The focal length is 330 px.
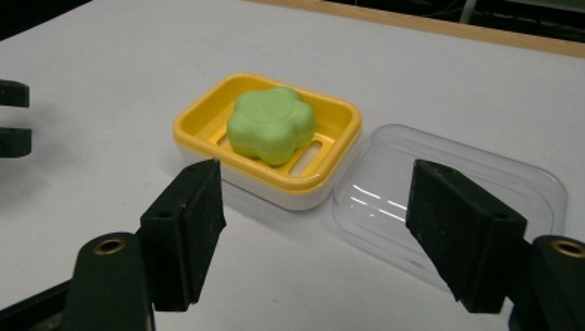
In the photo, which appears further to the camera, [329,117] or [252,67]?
[252,67]

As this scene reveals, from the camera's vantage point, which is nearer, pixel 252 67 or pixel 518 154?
pixel 518 154

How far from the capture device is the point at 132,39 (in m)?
0.423

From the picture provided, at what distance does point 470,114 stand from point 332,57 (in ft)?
0.509

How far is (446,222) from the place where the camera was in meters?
0.083

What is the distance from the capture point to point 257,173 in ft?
0.696

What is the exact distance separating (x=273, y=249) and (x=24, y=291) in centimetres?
16.1

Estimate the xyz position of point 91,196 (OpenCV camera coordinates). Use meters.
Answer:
(-0.158, 0.024, 0.252)

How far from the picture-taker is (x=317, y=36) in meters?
0.394

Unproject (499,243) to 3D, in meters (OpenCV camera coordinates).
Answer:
(0.044, 0.017, 0.069)

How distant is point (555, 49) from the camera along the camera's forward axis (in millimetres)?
344

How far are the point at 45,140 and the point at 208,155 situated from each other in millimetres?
186

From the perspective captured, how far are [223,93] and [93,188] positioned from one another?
13.1 cm

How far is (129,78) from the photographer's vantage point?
36.1 cm

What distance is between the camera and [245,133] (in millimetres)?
226

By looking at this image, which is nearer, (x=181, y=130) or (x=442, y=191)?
(x=442, y=191)

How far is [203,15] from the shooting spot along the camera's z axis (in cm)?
45.6

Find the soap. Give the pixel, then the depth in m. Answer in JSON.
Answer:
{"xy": [270, 124], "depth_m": 0.224}
